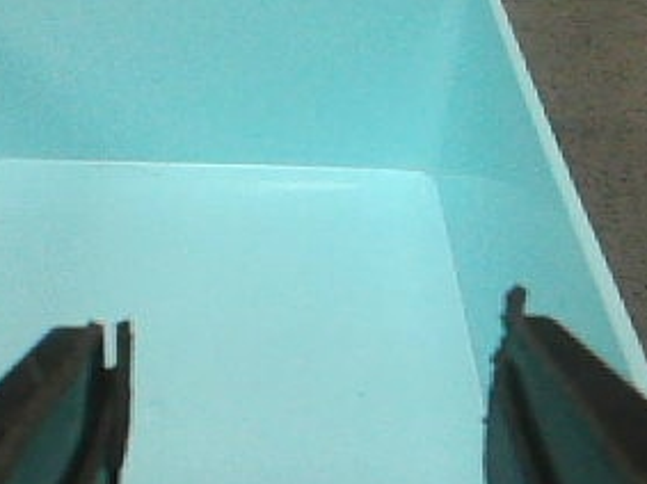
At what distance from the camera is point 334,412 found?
1.222 ft

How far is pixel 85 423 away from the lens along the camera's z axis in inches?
4.20

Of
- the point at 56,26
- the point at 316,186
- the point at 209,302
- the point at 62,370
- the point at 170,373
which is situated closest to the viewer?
the point at 62,370

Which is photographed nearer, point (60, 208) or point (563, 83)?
point (60, 208)

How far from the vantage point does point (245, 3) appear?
0.437m

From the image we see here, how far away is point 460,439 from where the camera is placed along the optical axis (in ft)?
1.198

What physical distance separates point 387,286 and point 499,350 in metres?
0.304

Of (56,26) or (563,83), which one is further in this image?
(563,83)

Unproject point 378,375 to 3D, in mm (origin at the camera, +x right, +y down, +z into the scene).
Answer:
(18, 45, 387)

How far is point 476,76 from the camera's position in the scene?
0.408 m

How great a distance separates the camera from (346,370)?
38.7 centimetres

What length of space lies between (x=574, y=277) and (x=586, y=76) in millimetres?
313

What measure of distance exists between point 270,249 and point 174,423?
0.095 metres

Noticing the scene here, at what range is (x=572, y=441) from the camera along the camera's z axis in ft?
0.318

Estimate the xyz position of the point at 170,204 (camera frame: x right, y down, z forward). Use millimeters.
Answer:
(-63, -15, 459)

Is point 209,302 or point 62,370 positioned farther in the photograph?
point 209,302

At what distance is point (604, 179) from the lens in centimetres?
49.6

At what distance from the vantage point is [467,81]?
16.73 inches

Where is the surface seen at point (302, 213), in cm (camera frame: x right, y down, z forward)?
(-0.8, -1.2, 45.8)

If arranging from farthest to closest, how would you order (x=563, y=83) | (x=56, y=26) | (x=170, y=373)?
(x=563, y=83) → (x=56, y=26) → (x=170, y=373)

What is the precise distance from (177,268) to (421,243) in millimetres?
97

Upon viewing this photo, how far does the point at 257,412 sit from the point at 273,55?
0.502ft

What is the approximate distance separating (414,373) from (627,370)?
14.2 centimetres
